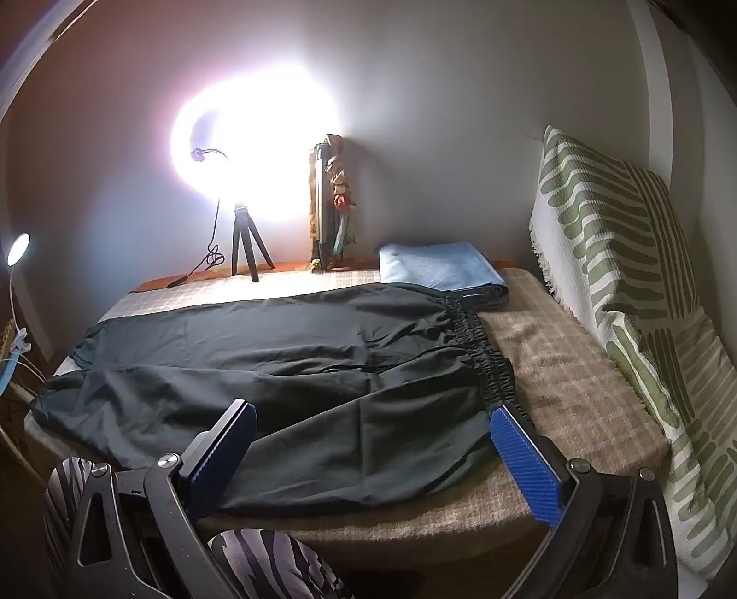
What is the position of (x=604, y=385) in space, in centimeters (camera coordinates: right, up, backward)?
(38.0, -10.7, -34.1)

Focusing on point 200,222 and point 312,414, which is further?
point 200,222

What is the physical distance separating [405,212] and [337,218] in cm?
17.7

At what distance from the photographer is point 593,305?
471 millimetres

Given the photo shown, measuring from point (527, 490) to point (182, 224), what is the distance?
864mm

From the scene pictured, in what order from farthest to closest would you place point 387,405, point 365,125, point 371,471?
1. point 365,125
2. point 387,405
3. point 371,471

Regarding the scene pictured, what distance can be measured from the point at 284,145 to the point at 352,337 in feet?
1.584

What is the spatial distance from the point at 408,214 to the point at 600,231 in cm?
46.9

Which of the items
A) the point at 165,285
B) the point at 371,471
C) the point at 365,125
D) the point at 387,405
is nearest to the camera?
the point at 371,471

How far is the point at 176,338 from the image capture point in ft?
1.458

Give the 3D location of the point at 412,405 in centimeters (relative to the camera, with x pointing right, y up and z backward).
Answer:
(4.9, -9.7, -31.4)

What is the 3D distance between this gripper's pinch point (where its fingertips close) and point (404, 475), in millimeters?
179

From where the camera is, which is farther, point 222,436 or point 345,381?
point 345,381

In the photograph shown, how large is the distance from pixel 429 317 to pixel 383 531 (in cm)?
33.4

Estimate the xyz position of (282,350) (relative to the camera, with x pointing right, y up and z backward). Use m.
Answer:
(-0.130, -0.046, -0.416)

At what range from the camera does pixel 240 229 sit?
61.1 centimetres

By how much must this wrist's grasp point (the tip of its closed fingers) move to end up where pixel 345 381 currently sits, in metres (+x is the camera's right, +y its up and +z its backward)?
(-0.030, -0.036, -0.208)

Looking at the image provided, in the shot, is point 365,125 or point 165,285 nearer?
point 365,125

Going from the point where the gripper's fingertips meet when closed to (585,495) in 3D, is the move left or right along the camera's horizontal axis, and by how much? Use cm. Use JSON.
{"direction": "right", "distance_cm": 5.8}

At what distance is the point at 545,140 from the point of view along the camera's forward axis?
1.772ft

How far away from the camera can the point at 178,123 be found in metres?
0.469

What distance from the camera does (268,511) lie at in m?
0.219

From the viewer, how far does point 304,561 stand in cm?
16.7

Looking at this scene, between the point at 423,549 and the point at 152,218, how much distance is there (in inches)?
37.25

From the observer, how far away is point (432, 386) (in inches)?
13.01

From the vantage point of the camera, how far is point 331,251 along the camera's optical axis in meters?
0.657

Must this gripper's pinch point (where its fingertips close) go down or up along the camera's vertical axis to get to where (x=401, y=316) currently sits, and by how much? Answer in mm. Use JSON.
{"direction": "up", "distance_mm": 43}
